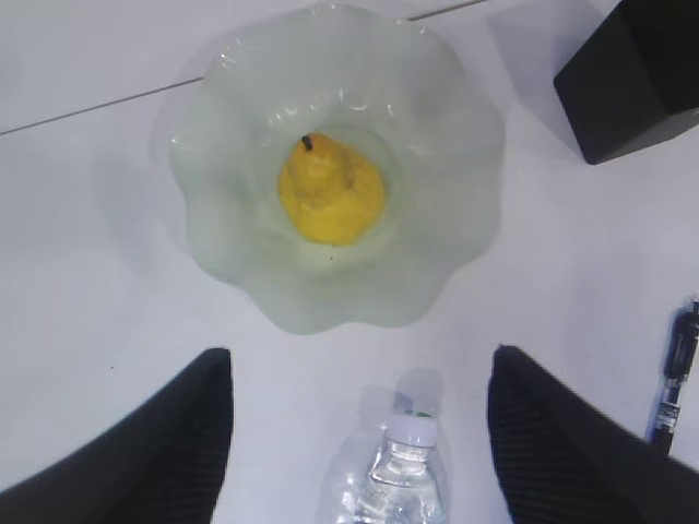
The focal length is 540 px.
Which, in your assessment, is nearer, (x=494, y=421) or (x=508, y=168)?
(x=494, y=421)

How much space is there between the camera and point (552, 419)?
8.6 cm

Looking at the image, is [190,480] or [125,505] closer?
[125,505]

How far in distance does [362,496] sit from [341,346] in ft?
0.330

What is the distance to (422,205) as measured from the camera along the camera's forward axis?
39.1cm

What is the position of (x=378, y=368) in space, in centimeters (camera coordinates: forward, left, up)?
(38.2, -2.0, -8.8)

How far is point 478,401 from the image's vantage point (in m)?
0.379

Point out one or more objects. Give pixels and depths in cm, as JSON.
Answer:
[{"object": "plate", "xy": [438, 218], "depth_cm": 37.5}]

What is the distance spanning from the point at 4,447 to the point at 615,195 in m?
0.469

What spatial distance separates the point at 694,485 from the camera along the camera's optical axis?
0.068 m

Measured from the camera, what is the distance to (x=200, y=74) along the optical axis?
412 millimetres

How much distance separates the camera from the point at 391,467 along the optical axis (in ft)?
1.173

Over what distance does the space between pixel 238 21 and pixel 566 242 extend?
0.982 ft

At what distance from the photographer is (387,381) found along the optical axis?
0.381m

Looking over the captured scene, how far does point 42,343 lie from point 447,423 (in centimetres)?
29.1

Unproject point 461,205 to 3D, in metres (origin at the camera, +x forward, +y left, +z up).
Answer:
(0.363, -0.076, 0.026)

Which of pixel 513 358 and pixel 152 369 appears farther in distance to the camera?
pixel 152 369

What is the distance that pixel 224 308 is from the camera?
38.7cm
